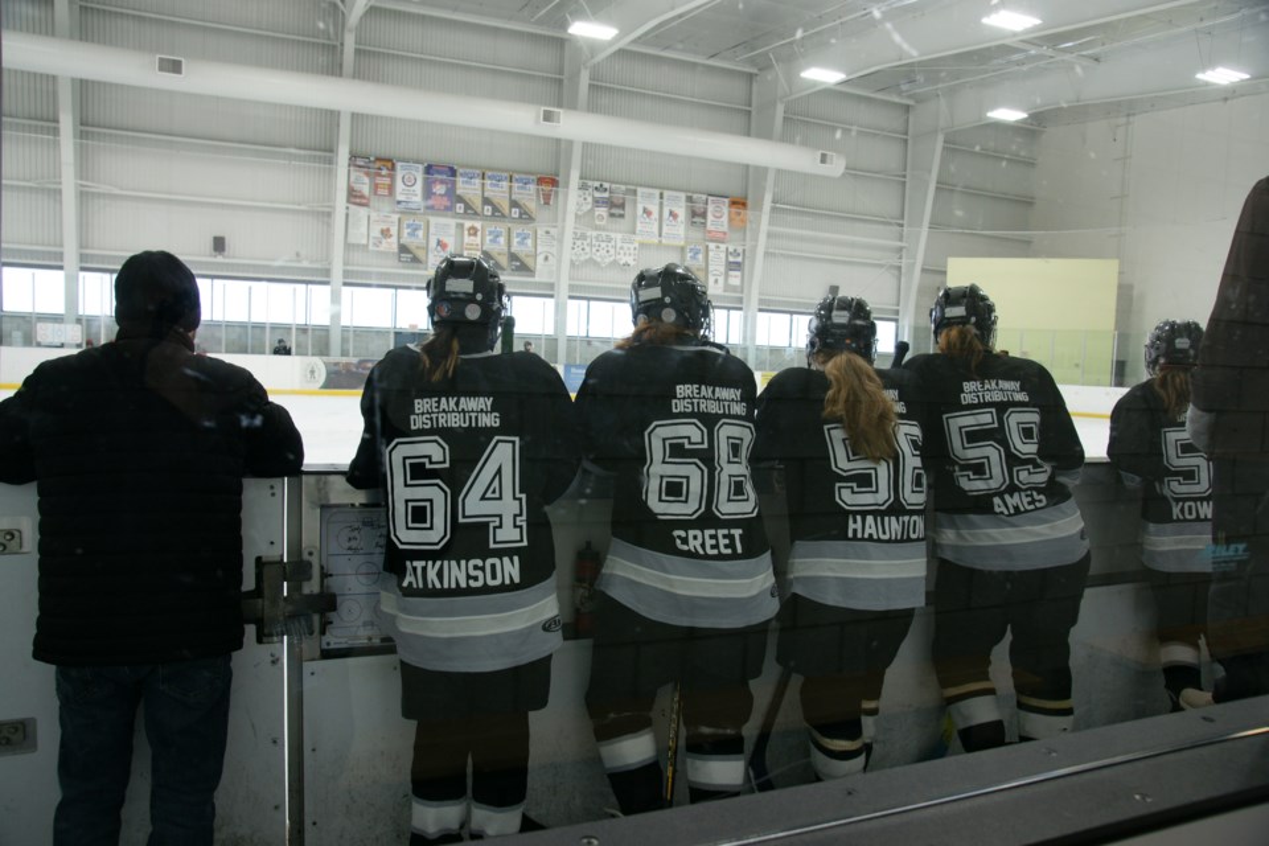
From the lens, the black helmet at [467, 295] is about 2.91 metres away.
In this image, the depth of the red fire extinguisher is roughly 3.69 metres.
Of the hockey stick at [766, 735] and the dark hockey jersey at [467, 505], the one farther from the camera is the hockey stick.
Between the hockey helmet at [672, 299] and the dark hockey jersey at [467, 505], the distance is 0.88 metres.
From the surface at [751, 181] to the red fire extinguisher at [584, 590] it is 1.45 metres.
The hockey player at [676, 542] lies at roughly 3.72 metres from the camera.
The estimated depth of the hockey helmet at [672, 299] from the camera is 3.02 metres.
The surface at [148, 258] is at a depth of 2.47 metres.
